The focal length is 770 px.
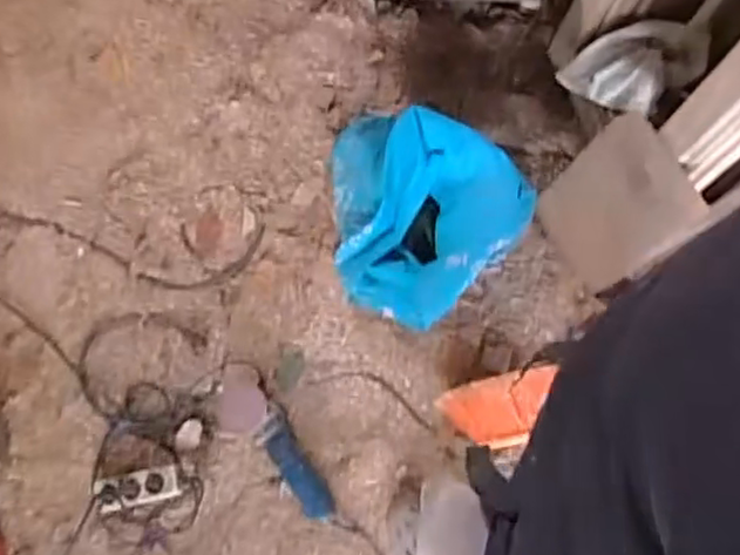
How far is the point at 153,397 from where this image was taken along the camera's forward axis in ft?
5.389

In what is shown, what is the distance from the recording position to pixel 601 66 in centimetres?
144.2

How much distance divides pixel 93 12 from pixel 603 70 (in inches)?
46.72

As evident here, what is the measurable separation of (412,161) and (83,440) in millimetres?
881

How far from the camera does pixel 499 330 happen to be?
5.085ft

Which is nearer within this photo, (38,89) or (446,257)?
(446,257)

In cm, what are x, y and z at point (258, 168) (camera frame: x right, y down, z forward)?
(-24.5, -24.5, 170.9)

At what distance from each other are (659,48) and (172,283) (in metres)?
1.114

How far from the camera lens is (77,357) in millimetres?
1682

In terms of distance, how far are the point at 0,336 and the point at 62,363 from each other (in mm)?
158

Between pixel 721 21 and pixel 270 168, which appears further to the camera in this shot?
pixel 270 168

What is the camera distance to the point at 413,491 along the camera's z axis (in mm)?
1512

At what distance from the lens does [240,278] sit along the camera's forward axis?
65.81 inches

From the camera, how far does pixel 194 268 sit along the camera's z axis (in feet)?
5.546

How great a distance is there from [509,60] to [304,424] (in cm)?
91.4

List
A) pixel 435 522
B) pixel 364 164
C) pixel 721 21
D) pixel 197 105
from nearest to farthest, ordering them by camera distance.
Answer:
pixel 435 522, pixel 721 21, pixel 364 164, pixel 197 105

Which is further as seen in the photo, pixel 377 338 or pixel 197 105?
pixel 197 105

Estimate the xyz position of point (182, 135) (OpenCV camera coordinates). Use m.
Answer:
(-0.424, -0.325, 1.756)

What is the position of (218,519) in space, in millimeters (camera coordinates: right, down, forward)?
(-293, 470, 1575)

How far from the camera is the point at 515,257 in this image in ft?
5.178

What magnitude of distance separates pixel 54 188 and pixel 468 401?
1.038m

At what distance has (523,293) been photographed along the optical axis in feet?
5.131

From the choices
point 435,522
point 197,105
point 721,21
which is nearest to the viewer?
point 435,522
